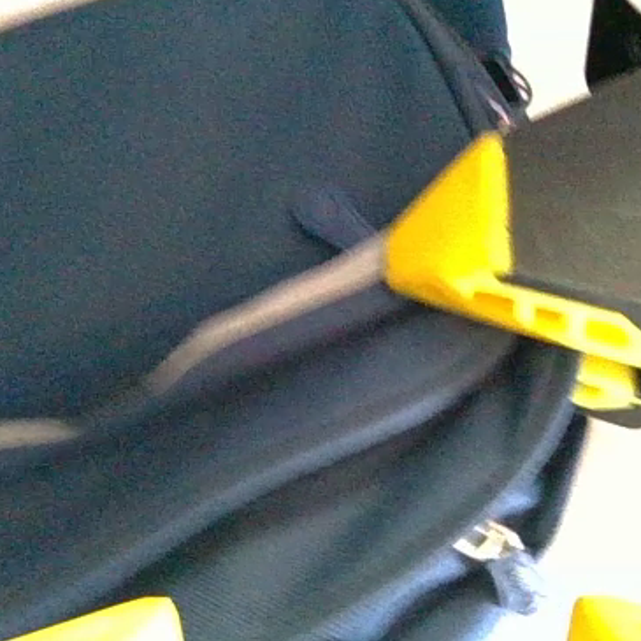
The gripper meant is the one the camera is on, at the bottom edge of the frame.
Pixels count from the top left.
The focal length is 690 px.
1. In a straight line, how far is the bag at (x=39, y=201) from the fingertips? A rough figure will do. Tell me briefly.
159 mm in a straight line.
